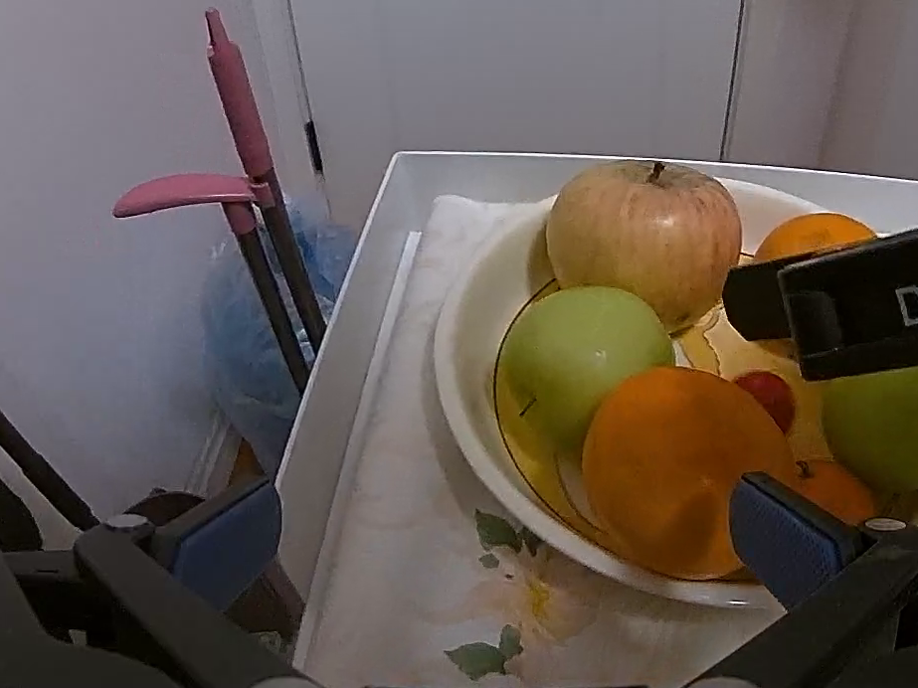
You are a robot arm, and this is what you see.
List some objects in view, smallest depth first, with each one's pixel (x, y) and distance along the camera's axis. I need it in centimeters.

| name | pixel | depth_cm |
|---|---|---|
| orange fruit | [664, 454] | 18.1 |
| orange fruit | [828, 484] | 20.2 |
| green apple | [567, 350] | 22.3 |
| orange fruit | [812, 234] | 26.8 |
| pink handled tool | [236, 94] | 41.5 |
| pink handled tool | [235, 195] | 46.4 |
| blue plastic bag | [251, 382] | 87.8 |

